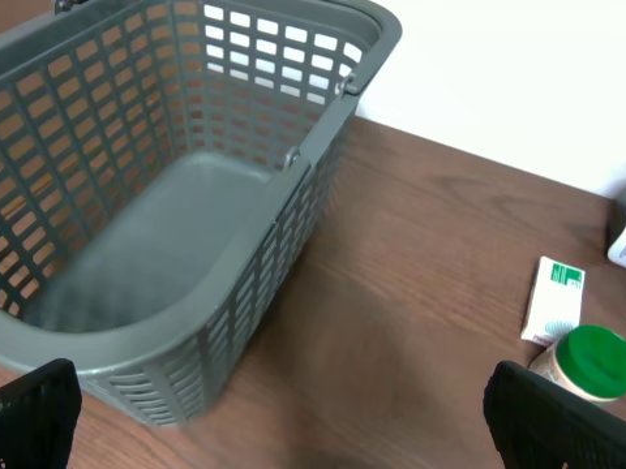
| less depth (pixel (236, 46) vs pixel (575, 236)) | pixel (236, 46) |
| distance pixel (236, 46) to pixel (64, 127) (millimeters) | 218 |
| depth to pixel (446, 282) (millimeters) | 557 |
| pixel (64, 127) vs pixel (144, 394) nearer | pixel (144, 394) |
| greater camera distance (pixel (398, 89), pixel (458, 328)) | pixel (398, 89) |
